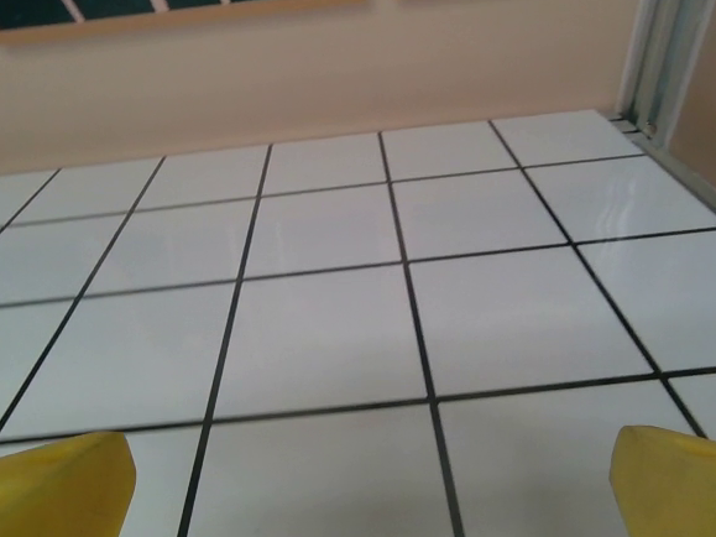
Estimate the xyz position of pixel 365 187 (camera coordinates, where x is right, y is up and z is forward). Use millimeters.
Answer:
(6, 60, 367)

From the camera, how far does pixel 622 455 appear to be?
8.9 cm

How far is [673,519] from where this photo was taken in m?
0.075

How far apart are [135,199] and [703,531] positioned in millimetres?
405

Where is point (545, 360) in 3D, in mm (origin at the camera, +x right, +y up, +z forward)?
(86, -42, 222)

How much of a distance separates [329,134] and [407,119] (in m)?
0.079

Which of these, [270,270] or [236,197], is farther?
[236,197]

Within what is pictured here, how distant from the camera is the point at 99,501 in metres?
0.083

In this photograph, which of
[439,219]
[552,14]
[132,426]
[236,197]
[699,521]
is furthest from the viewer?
[552,14]

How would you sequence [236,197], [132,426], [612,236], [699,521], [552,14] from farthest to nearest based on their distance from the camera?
1. [552,14]
2. [236,197]
3. [612,236]
4. [132,426]
5. [699,521]

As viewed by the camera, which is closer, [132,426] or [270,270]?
[132,426]

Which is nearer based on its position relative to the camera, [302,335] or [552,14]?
[302,335]

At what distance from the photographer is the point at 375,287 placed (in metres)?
0.274

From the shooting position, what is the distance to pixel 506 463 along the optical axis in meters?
0.185

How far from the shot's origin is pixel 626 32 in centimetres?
44.5

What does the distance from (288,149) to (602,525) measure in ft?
1.195

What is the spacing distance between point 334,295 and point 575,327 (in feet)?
0.412

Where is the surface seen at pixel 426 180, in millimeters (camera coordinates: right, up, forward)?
(51, 66, 368)

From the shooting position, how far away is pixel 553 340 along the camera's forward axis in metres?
0.231

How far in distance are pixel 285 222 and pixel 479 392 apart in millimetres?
186

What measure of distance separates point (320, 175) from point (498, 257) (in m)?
0.168

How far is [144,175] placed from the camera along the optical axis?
426 mm

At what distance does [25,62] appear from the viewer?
0.439 metres
